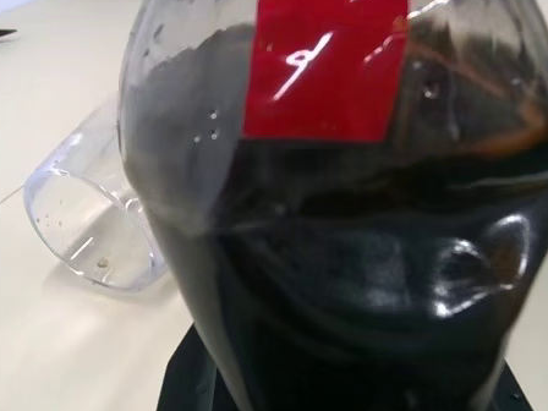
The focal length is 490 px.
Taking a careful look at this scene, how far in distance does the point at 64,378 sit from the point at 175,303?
0.168ft

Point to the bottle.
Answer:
[356, 160]

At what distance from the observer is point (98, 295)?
0.214m

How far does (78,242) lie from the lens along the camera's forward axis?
0.234 metres

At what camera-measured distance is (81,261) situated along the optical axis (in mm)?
226

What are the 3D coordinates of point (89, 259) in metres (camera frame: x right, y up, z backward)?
(-0.087, -0.026, -0.228)

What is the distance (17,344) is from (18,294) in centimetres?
3.2

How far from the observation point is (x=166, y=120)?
0.322ft

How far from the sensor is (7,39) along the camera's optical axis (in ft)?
1.938

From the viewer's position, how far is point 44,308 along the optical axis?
21.0 cm

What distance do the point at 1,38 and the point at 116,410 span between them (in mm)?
589

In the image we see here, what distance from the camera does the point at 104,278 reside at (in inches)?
8.64

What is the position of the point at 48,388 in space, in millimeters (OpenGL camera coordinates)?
(-83, -68, -176)

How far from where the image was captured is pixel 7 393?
0.175m

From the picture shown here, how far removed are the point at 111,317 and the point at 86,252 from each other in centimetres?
4.2
